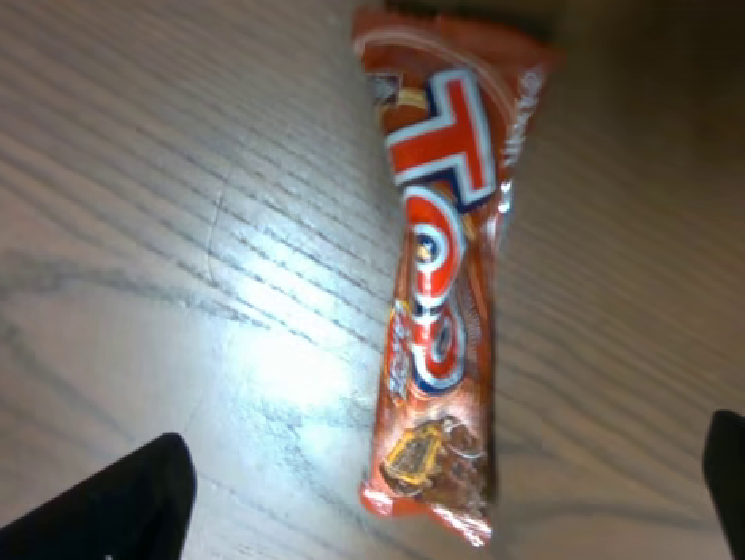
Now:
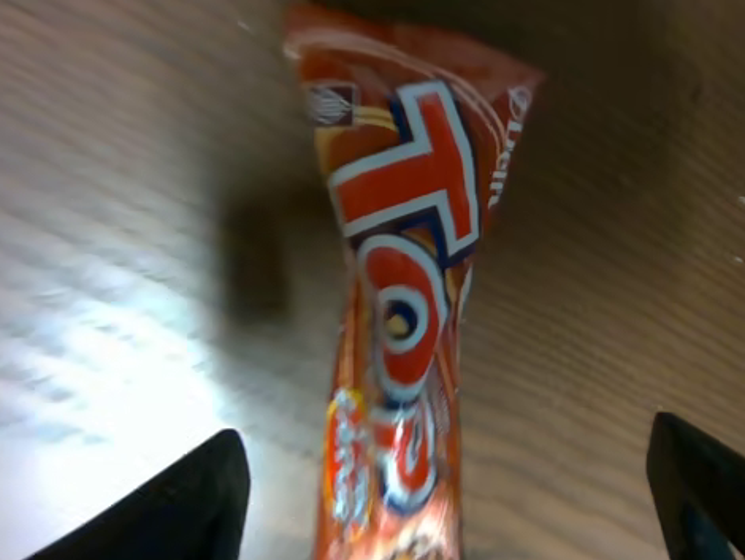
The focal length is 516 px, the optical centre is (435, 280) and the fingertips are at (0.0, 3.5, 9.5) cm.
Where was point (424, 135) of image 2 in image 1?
[449, 111]
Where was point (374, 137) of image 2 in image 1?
[411, 113]
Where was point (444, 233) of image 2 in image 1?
[461, 187]
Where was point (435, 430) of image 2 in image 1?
[466, 338]
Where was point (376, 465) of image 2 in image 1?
[411, 354]
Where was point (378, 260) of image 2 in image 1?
[412, 205]
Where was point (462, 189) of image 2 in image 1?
[477, 153]
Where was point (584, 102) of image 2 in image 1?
[615, 70]
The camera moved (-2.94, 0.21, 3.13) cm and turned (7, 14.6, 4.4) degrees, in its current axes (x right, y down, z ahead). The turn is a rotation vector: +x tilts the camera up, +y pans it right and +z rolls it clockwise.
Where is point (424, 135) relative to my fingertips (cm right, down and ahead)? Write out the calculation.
Match in image 1: (449, 111)
Lens distortion: small
Corrected for the turn = (449, 111) rotated by (-7, -14.6, -4.4) degrees = (306, 179)
Parallax in x = 306 - 424 = -118 px
Pixels from centre = 306 - 435 = -129 px
Depth = (focal length × move right - pixels from centre × move ahead) / parallax = (516 × (-2.94) - (-129) × 3.13) / (-118) = (-1517.04 - (-403.77)) / (-118) = -1113.27 / (-118) = 9.4 cm
Right of the camera = (x - centre x) × depth / focal length = (424 - 435) × 9.4 / 516 = -0.2 cm
Down from the camera = (y - centre y) × depth / focal length = (135 - 280) × 9.4 / 516 = -2.6 cm
From the fingertips = (right, down, depth) - fingertips = (-0.2, -2.6, 9.4) - (0.0, 3.5, 9.5) = (-0.2, -6.1, -0.1) cm
Would closing now pinch that exact spot? no
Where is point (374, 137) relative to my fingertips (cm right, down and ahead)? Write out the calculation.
Match in image 1: (411, 113)
Lens distortion: small
Corrected for the turn = (411, 113) rotated by (-7, -14.6, -4.4) degrees = (267, 182)
Parallax in x = 267 - 374 = -107 px
Pixels from centre = 267 - 435 = -168 px
Depth = (focal length × move right - pixels from centre × move ahead) / parallax = (516 × (-2.94) - (-168) × 3.13) / (-107) = (-1517.04 - (-525.84)) / (-107) = -991.2 / (-107) = 9.3 cm
Right of the camera = (x - centre x) × depth / focal length = (374 - 435) × 9.3 / 516 = -1.1 cm
Down from the camera = (y - centre y) × depth / focal length = (137 - 280) × 9.3 / 516 = -2.6 cm
From the fingertips = (right, down, depth) - fingertips = (-1.1, -2.6, 9.3) - (0.0, 3.5, 9.5) = (-1.1, -6.1, -0.2) cm
Would closing now pinch that exact spot? no
